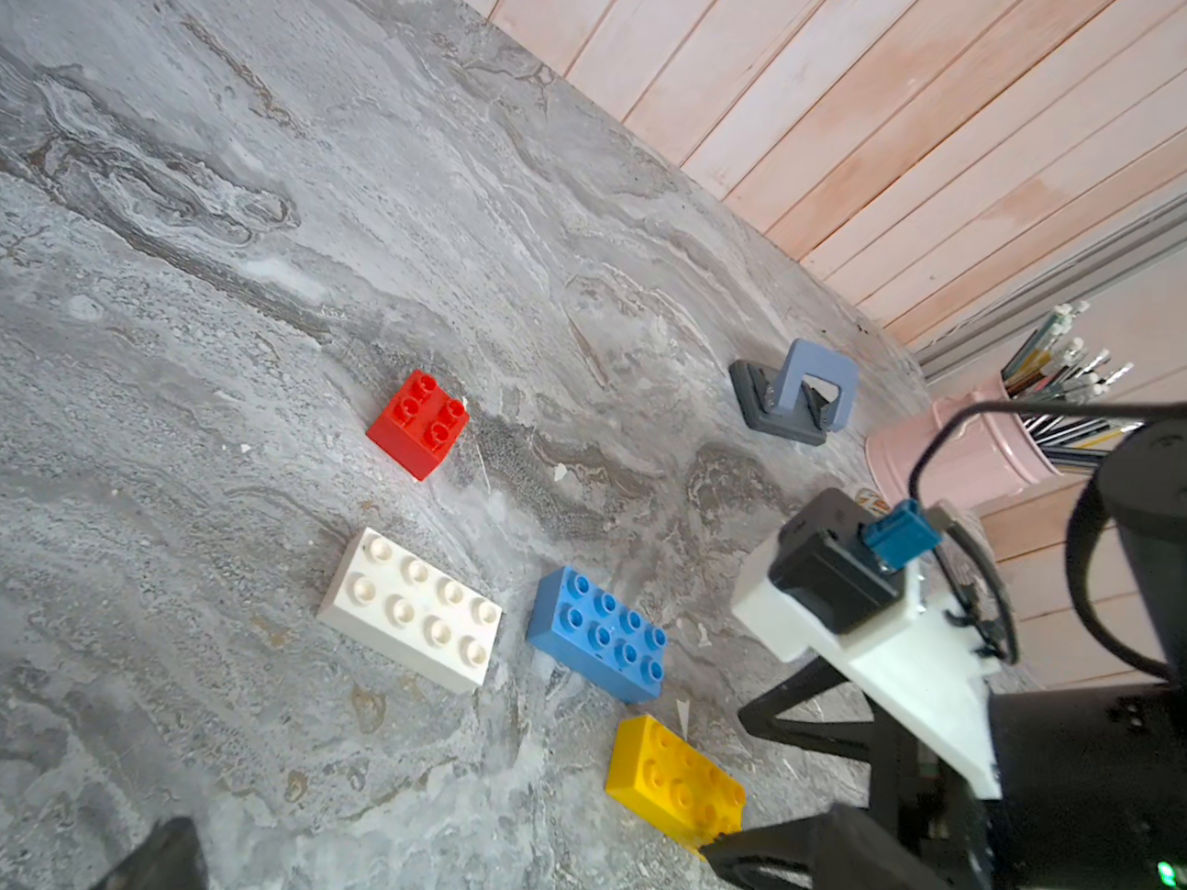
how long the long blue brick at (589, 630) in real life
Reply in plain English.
Probably 6.7cm.
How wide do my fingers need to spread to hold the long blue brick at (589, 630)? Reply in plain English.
Looks like 3.6cm.
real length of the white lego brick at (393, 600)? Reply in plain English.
Around 6.4cm long.
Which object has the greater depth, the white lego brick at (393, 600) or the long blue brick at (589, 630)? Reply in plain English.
My answer is the long blue brick.
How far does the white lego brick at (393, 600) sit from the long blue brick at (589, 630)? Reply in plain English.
Best guess: 9.5cm.
